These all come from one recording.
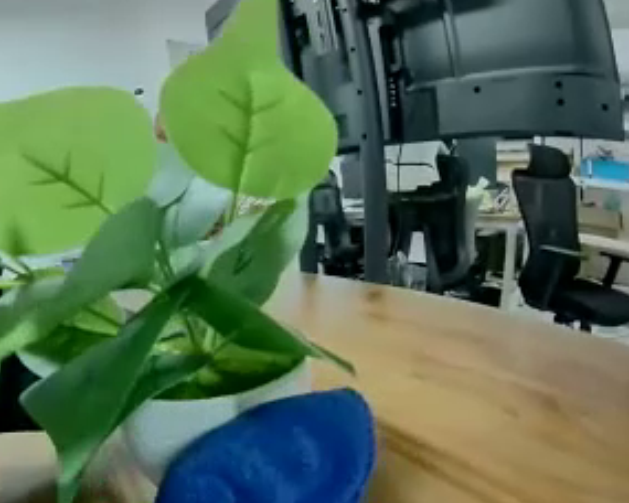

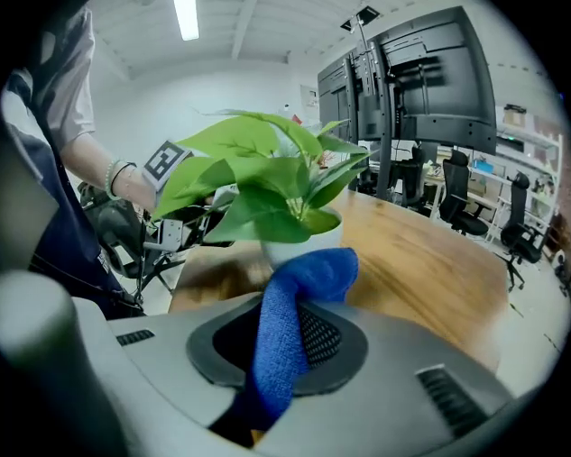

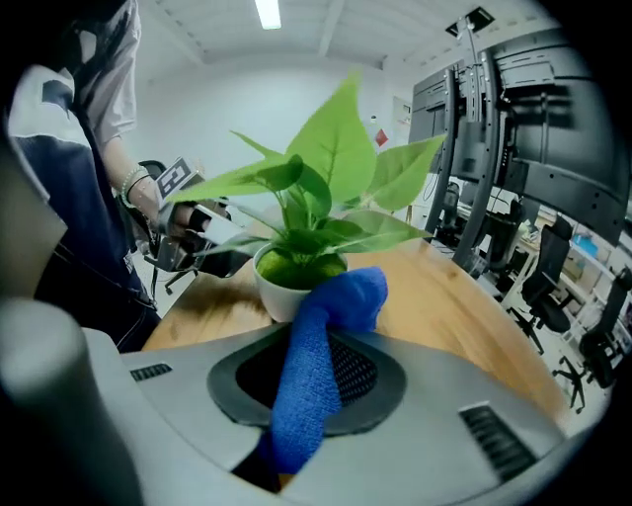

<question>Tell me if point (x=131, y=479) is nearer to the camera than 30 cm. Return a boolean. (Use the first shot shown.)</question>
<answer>True</answer>
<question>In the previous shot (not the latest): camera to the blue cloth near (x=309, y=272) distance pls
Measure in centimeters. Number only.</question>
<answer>10.7</answer>
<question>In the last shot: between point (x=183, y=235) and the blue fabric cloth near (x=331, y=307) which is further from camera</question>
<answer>point (x=183, y=235)</answer>
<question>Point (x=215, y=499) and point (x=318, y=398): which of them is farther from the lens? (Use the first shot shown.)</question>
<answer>point (x=318, y=398)</answer>
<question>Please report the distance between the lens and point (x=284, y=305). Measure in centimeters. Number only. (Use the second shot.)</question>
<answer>8.5</answer>
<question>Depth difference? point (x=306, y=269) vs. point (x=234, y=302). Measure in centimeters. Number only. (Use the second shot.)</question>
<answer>2.4</answer>
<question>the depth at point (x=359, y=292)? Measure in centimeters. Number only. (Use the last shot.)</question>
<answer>11.2</answer>
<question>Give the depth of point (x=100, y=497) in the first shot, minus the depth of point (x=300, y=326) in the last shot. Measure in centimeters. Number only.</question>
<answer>3.5</answer>
